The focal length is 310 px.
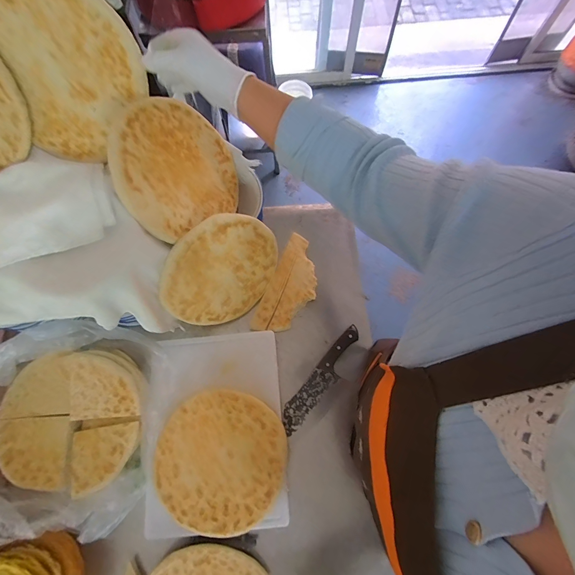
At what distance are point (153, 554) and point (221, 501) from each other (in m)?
0.180

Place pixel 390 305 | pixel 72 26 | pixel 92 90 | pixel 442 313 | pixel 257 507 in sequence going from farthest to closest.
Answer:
pixel 390 305
pixel 257 507
pixel 92 90
pixel 72 26
pixel 442 313

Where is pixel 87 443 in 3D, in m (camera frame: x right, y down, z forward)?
(-0.400, 0.313, 0.612)

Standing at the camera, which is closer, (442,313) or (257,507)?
(442,313)

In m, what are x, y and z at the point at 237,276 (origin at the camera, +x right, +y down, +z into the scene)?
(-0.107, -0.023, 0.659)

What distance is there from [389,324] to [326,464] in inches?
13.14

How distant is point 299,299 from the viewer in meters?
0.733

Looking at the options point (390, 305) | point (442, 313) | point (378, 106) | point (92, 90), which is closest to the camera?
point (442, 313)

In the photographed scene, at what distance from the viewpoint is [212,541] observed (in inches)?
22.62

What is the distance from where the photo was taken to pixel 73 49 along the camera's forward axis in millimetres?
446

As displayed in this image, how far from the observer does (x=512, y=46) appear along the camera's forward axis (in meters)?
1.868

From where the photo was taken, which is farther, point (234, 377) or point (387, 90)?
point (387, 90)

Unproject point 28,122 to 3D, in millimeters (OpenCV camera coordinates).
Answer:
(-409, -260, 483)

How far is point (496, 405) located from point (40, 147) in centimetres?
71.7

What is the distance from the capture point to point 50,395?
626 mm

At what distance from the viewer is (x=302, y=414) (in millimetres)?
664

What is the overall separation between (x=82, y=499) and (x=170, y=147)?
0.666m

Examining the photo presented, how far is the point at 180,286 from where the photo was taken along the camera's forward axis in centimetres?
58.6

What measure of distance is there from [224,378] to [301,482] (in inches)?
10.47

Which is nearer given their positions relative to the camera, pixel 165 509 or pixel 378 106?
pixel 165 509

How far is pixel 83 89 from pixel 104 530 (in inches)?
30.44

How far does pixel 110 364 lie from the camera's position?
2.014 ft

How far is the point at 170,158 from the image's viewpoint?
527mm
